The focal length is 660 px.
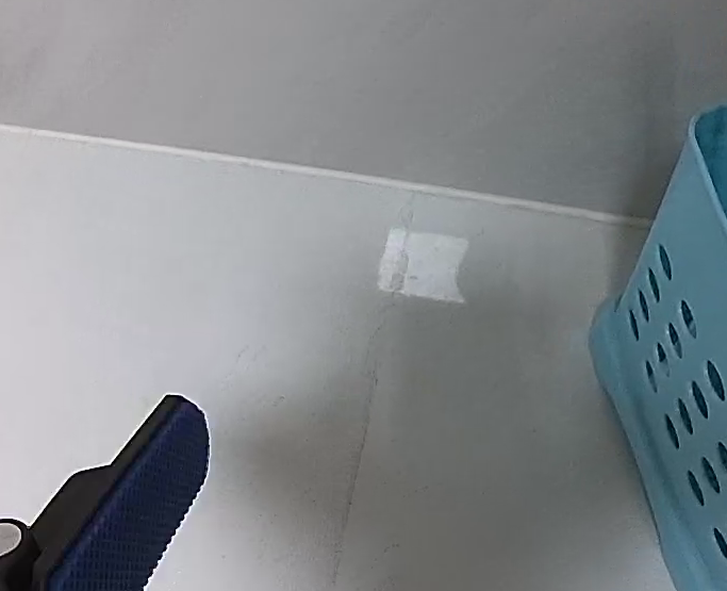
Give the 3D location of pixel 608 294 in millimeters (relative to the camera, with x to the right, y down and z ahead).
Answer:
(122, 1, 312)

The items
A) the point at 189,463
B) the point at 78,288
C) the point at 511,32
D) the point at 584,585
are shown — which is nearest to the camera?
the point at 189,463

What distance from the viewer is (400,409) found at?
0.280m

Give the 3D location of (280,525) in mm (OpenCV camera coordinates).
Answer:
(-35, 92, 252)

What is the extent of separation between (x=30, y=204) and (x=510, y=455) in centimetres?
29.1

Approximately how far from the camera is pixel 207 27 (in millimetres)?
291

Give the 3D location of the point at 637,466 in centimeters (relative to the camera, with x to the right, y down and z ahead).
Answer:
(11.6, 7.7, 26.1)

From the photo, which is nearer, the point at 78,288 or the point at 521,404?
the point at 521,404

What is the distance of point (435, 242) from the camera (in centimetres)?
33.0

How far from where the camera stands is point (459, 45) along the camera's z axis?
0.893ft

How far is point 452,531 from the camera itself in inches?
9.81

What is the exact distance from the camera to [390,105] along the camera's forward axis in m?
0.310

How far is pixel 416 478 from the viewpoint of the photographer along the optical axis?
26.3 cm

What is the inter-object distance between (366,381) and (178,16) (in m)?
0.194

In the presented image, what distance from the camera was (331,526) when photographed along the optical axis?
0.825 ft

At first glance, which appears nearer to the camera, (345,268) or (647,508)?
(647,508)

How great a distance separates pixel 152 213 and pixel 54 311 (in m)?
0.076

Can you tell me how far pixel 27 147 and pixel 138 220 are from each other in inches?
4.41

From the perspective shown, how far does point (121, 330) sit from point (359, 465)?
13.0 cm

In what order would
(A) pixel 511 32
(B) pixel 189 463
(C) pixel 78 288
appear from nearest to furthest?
(B) pixel 189 463 → (A) pixel 511 32 → (C) pixel 78 288

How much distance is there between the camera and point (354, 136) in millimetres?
331

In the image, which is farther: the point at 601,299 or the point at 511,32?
the point at 601,299

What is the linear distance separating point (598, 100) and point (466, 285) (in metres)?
0.109
